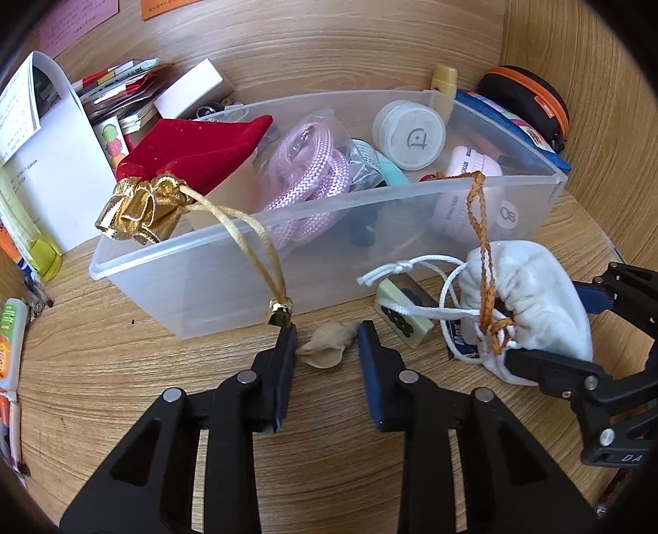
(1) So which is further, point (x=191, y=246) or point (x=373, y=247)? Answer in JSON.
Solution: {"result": "point (x=373, y=247)"}
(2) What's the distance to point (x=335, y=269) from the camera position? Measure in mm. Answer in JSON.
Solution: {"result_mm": 112}
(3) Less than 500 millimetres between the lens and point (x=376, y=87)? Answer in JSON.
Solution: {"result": true}
